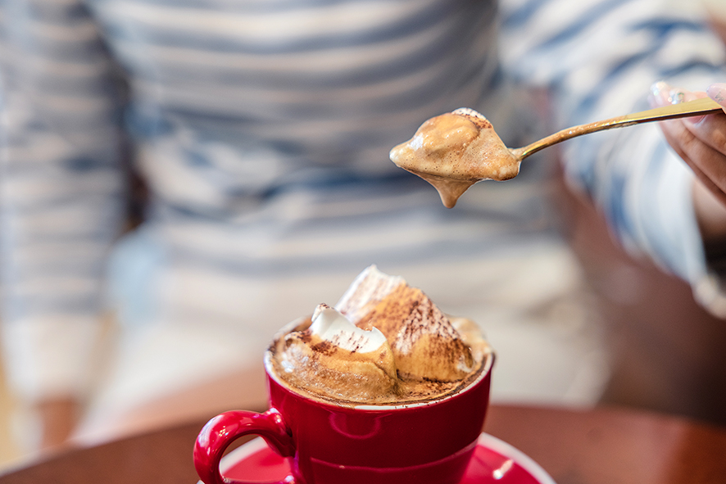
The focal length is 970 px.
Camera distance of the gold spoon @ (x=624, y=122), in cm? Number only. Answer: 37.0
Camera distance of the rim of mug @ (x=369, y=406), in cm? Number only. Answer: 34.5
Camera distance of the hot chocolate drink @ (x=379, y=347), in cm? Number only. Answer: 36.0
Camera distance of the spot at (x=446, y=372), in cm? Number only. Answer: 36.7
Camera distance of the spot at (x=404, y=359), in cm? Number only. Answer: 36.7
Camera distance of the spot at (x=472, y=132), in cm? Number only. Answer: 38.4
